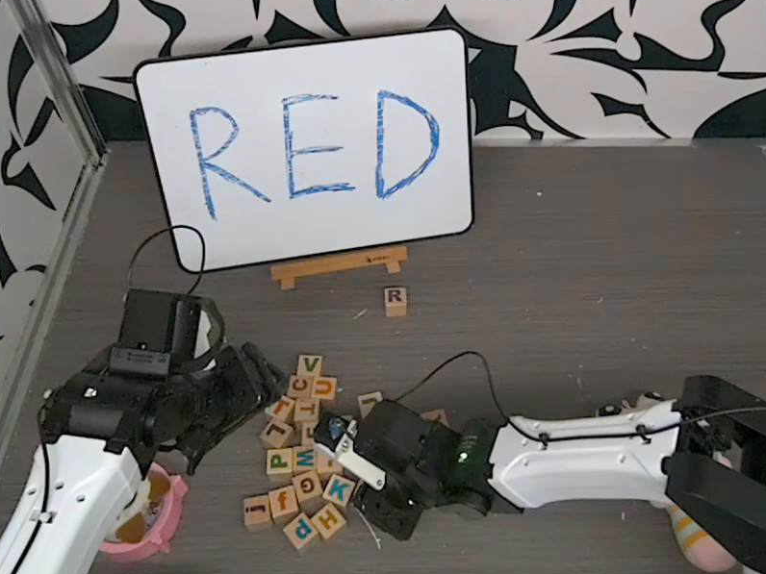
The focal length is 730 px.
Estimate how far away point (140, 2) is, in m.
1.063
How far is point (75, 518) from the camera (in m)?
0.476
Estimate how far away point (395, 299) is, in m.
1.010
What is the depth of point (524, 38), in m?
1.123
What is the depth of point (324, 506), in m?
0.834
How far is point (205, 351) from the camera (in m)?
0.678
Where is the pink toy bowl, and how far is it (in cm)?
(146, 524), 80.0 cm
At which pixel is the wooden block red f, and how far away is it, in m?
(283, 501), 0.836 m
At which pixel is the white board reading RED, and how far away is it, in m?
(289, 153), 0.953 m
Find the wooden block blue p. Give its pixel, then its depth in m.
(299, 531), 0.816 m
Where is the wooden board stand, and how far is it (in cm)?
(287, 273), 101.5 cm
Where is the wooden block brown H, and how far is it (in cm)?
(327, 521), 81.9 cm
